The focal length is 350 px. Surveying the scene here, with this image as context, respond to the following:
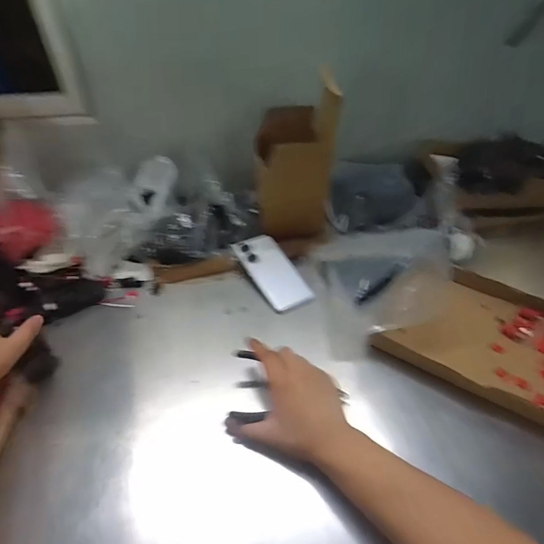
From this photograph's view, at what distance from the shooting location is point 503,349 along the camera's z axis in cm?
50.4

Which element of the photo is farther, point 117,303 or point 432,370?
point 117,303

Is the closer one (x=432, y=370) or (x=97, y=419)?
(x=432, y=370)

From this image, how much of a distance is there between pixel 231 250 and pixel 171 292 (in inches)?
5.14

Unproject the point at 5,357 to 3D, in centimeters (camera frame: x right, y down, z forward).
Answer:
(-31.1, 10.0, 40.8)

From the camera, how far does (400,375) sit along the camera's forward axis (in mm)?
472

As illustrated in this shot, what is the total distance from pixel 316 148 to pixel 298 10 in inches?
28.87

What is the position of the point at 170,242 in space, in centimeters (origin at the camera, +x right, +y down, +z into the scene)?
(-18.8, -5.5, 64.7)

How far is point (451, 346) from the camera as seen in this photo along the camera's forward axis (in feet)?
1.671

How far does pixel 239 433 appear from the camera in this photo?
416 millimetres

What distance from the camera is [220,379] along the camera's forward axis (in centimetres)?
58.4

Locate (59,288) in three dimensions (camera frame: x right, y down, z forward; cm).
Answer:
(-35.2, 2.7, 57.9)

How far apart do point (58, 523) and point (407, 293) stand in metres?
0.573

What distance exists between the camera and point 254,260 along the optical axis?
632 millimetres

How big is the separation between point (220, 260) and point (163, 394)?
24.7 cm

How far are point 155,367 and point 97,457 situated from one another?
0.146m

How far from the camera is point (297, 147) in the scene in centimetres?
75.6

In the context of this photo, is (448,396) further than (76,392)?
No

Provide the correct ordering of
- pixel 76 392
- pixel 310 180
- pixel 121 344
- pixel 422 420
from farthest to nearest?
1. pixel 310 180
2. pixel 121 344
3. pixel 76 392
4. pixel 422 420

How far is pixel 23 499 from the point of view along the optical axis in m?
0.427

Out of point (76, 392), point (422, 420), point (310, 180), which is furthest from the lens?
point (310, 180)

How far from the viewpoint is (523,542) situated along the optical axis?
0.934ft

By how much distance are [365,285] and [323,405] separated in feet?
0.553
